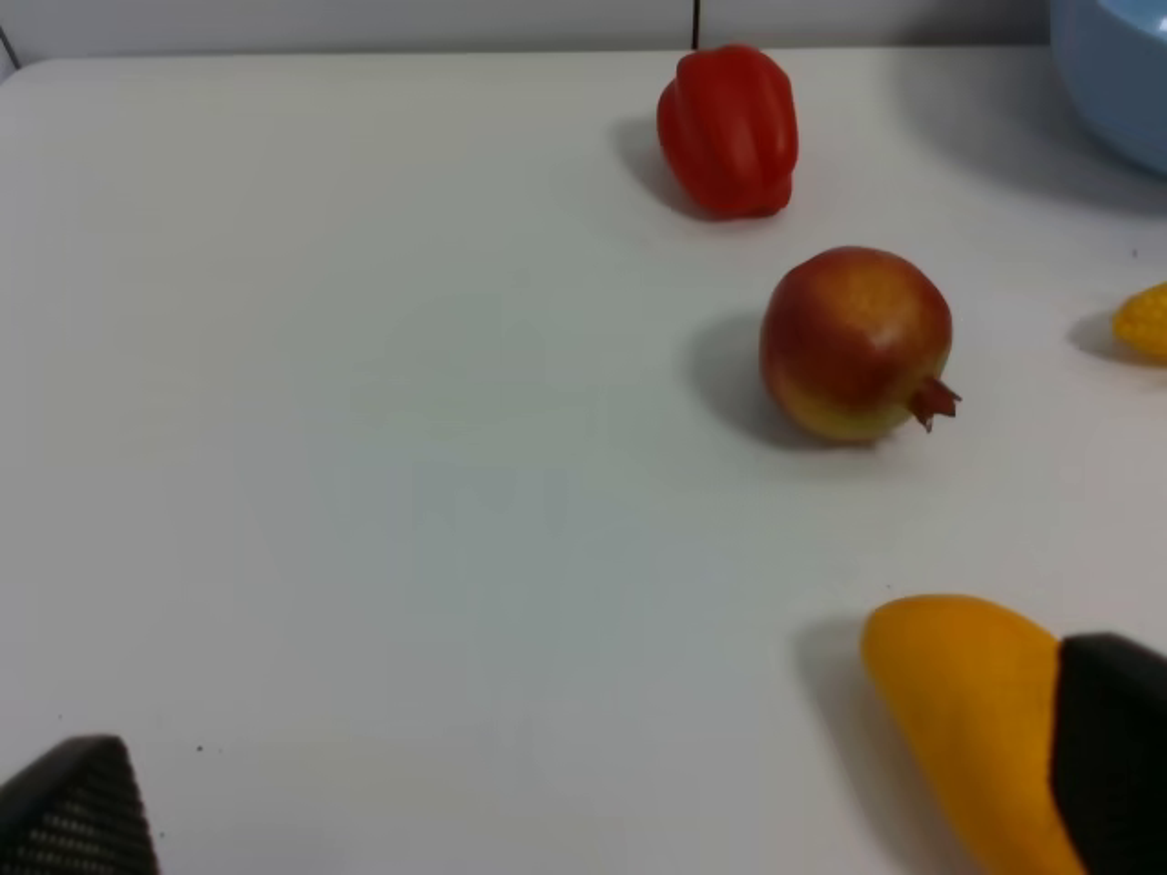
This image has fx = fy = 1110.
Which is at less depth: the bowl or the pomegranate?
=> It's the pomegranate.
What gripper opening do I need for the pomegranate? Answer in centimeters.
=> 7.0 centimeters, roughly.
